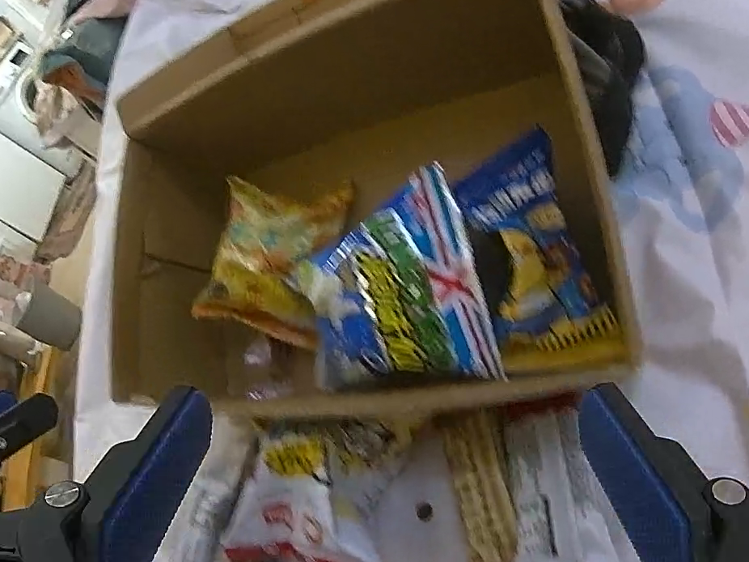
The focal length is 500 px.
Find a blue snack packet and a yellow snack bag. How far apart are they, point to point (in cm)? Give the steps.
Blue snack packet: pixel (398, 301), depth ≈ 23.5 cm
Yellow snack bag: pixel (272, 232), depth ≈ 29.2 cm
Difference across the image ≈ 8.2 cm
Depth difference = 29.2 - 23.5 = 5.7 cm
Total distance = √(difference across the image² + depth difference²) = √(8.2² + 5.7²) = 10.0 cm
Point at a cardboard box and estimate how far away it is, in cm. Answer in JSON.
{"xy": [425, 49], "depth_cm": 25.5}
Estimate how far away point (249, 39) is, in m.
0.423
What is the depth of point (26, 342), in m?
1.271
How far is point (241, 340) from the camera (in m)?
0.341
